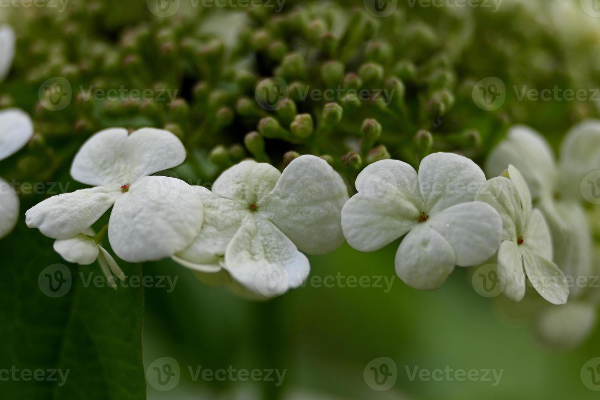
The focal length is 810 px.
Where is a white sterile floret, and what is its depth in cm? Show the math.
Position in the image: (130, 194)
Edges: (29, 209), (200, 196)
Span in the image = sqrt((200 - 29)**2 + (209 - 196)**2) = 171 px
Physical span ~ 2.1 cm
Depth = focal length * physical span / span in the image = 810 * 2.1 / 171 = 9.9 cm
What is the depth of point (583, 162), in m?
0.13
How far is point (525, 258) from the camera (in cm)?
10.2
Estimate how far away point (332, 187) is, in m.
0.10
